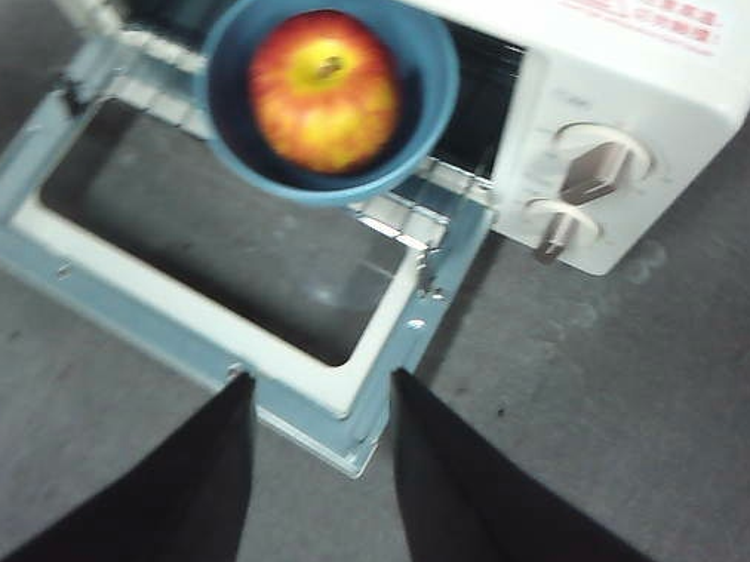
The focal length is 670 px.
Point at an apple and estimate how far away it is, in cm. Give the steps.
Location: (323, 82)
Opposite edges: (310, 12), (338, 172)
Size in the image = √((338 - 310)² + (172 - 12)²) = 162 px
Real size ≈ 7.6 cm
Depth = focal length · real size / size in the image = 670 · 7.6 / 162 = 31.4 cm
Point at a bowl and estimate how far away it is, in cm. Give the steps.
Location: (418, 40)
Opposite edges: (203, 47), (440, 137)
Size in the image = √((440 - 203)² + (137 - 47)²) = 254 px
Real size ≈ 12.1 cm
Depth = focal length · real size / size in the image = 670 · 12.1 / 254 = 31.9 cm
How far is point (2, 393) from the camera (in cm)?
41.2
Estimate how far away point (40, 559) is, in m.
0.069
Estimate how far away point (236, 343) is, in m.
0.367
